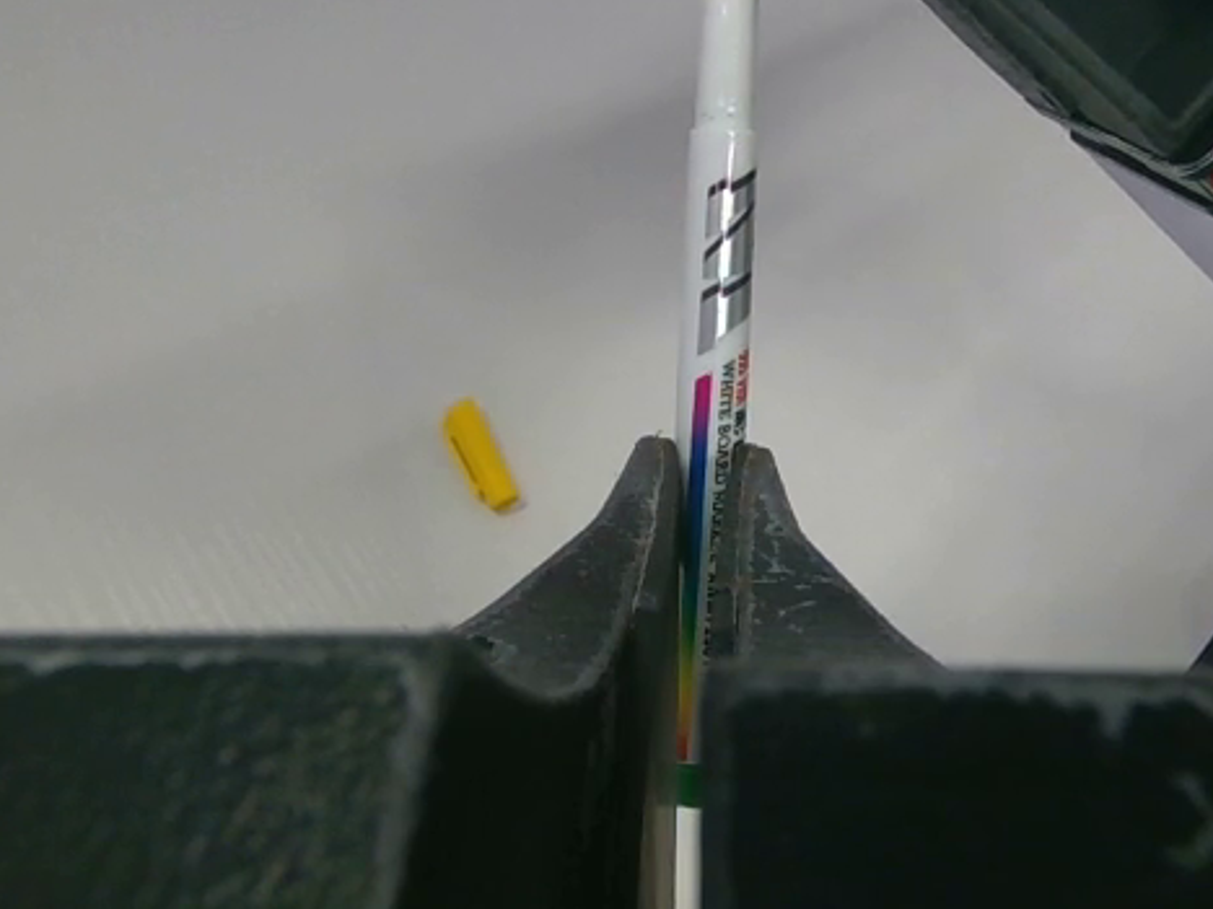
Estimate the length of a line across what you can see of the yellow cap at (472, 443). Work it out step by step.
Physical size ~ 4.3 cm
Edge pixels: (453, 404), (504, 509)
Apparent size = sqrt((504 - 453)**2 + (509 - 404)**2) = 117 px
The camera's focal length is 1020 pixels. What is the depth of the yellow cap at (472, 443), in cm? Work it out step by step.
Depth = focal length * physical size / apparent size = 1020 * 4.3 / 117 = 37.5 cm
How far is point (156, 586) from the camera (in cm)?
30.0
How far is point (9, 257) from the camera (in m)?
0.335
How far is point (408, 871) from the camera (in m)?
0.034
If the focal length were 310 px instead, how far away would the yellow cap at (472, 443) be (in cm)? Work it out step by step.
Depth = focal length * physical size / apparent size = 310 * 4.3 / 117 = 11.4 cm
